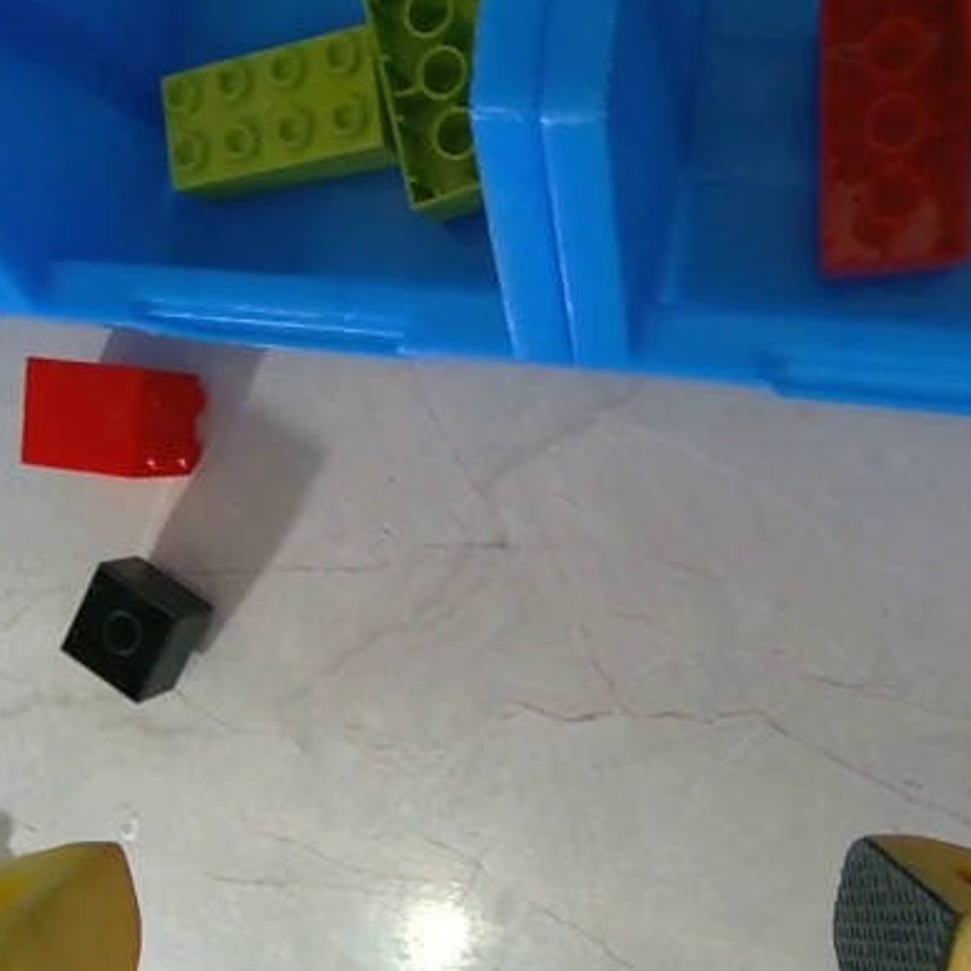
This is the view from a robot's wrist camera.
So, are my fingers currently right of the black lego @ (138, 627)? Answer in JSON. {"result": true}
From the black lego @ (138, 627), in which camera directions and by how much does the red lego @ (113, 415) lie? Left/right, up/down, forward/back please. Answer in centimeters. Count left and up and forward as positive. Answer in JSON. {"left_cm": 0.3, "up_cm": 6.1, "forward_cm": -1.3}
